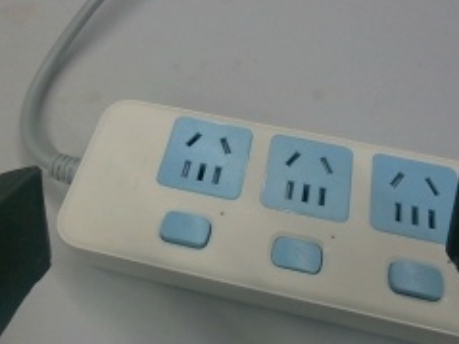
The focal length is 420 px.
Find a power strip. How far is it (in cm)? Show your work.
Pixel: (281, 218)
Edges: (274, 307), (315, 135)
Size in the image = √((315 - 274)² + (307 - 135)²) = 177 px
Physical size ≈ 7.2 cm
Distance = focal length · physical size / size in the image = 420 · 7.2 / 177 = 17.1 cm
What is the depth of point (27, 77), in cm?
23.7
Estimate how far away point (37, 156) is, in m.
0.191
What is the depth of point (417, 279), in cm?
14.7
